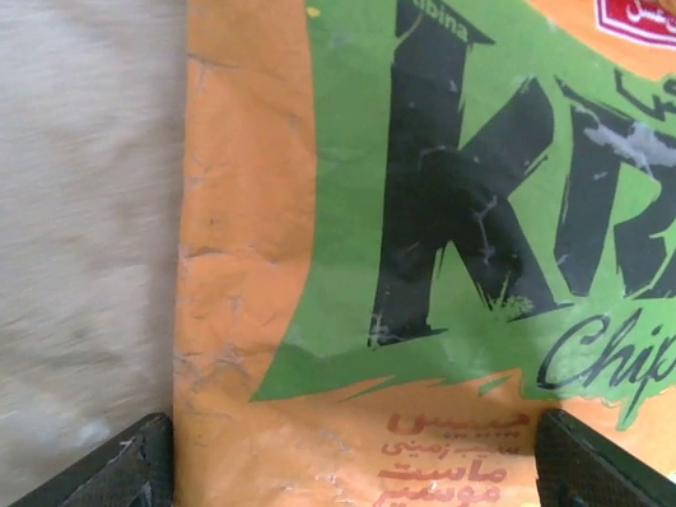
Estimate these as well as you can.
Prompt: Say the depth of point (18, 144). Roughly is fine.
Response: ~0.08 m

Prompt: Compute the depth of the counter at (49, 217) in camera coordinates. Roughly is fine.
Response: ~0.08 m

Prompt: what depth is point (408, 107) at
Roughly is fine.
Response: ~0.07 m

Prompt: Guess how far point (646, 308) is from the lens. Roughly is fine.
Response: ~0.09 m

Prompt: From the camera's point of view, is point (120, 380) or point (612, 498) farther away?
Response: point (120, 380)

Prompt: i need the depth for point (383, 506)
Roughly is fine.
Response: ~0.09 m

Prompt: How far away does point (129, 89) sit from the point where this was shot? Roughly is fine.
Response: ~0.08 m

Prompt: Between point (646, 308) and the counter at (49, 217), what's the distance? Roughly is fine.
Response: ~0.10 m

